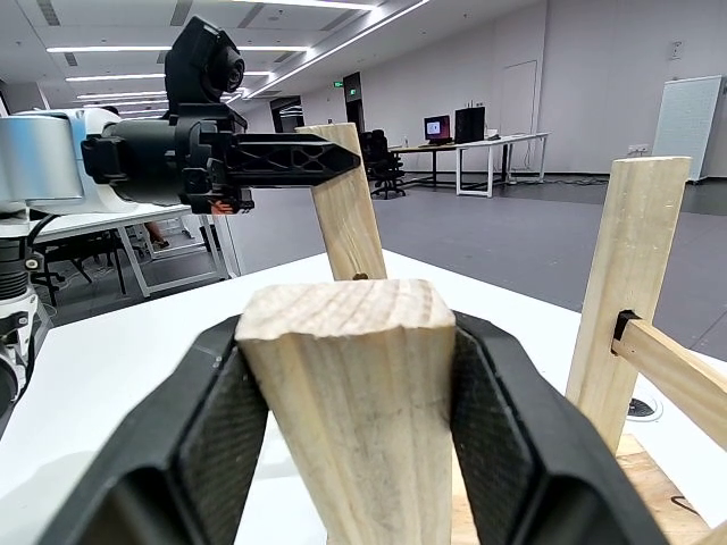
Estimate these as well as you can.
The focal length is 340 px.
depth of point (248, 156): 20.0 cm
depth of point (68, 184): 20.4 cm
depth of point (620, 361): 21.2 cm
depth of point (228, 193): 20.9 cm
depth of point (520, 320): 48.5 cm
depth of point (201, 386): 6.0 cm
